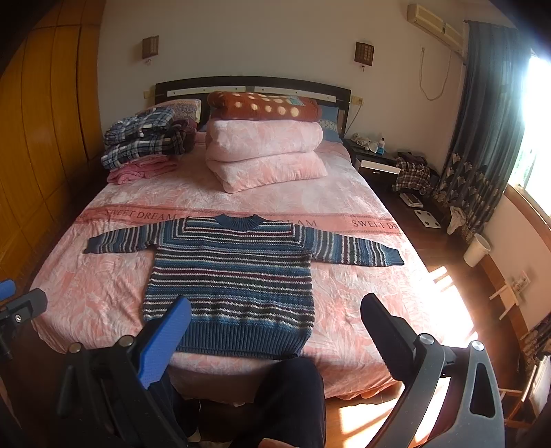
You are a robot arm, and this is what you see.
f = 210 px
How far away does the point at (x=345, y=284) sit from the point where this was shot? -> Roughly 63.8 centimeters from the viewpoint.
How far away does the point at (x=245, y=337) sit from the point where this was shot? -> Roughly 46.8 centimeters from the viewpoint.
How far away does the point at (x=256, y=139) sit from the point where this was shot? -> Roughly 87.4 centimeters from the viewpoint.
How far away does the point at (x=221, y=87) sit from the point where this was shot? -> Roughly 159.4 centimeters from the viewpoint.
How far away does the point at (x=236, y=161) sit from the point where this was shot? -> Roughly 96.9 centimeters from the viewpoint.
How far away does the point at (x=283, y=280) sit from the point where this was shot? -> Roughly 62.1 centimeters from the viewpoint.
